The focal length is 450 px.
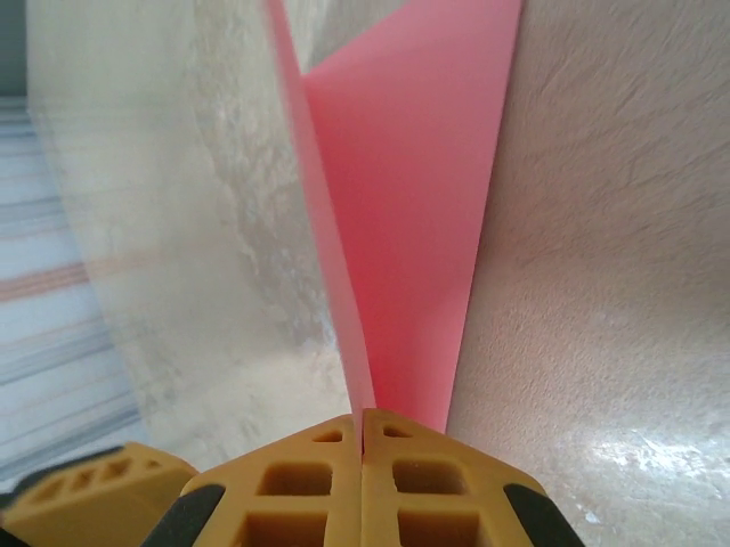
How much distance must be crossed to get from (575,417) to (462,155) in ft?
0.249

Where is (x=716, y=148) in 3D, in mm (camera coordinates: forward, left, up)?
(82, -65, 22)

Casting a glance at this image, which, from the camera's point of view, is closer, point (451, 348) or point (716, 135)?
point (716, 135)

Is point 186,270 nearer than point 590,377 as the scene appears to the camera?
No

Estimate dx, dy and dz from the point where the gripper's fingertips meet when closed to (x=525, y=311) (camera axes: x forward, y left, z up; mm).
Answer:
(27, -43, 23)

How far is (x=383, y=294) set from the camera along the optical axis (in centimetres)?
16.0

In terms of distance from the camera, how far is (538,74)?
101mm

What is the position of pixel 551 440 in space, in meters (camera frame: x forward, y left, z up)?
(0.126, -0.053, -0.048)

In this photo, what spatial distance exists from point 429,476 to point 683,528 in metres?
0.077

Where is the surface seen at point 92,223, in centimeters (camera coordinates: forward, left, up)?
(51.2, 30.9, 5.4)

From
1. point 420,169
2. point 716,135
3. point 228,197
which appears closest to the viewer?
point 716,135

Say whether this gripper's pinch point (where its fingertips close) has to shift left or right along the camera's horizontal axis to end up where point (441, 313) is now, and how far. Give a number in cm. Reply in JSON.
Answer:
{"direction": "right", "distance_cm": 2.5}

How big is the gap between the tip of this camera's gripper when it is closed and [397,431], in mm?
13

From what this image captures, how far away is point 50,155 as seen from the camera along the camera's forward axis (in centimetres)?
59.4

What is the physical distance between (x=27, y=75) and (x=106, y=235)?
0.898ft

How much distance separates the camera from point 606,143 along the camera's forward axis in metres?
0.095

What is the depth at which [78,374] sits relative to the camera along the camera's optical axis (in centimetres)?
61.6

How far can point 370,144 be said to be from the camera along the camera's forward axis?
0.144 m

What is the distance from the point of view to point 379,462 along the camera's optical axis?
70 millimetres

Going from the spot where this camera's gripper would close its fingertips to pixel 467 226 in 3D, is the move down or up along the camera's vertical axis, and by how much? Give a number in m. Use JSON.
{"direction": "up", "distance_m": 0.046}

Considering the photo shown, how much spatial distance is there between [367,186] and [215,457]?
333mm

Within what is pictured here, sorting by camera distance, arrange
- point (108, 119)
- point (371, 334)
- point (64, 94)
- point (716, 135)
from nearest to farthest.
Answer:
point (716, 135), point (371, 334), point (108, 119), point (64, 94)

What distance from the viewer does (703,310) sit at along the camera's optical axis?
0.295 feet

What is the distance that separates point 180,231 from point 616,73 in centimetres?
27.2

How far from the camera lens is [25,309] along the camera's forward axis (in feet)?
1.966

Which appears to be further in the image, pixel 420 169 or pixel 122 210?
pixel 122 210

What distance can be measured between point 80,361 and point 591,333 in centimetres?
68.9
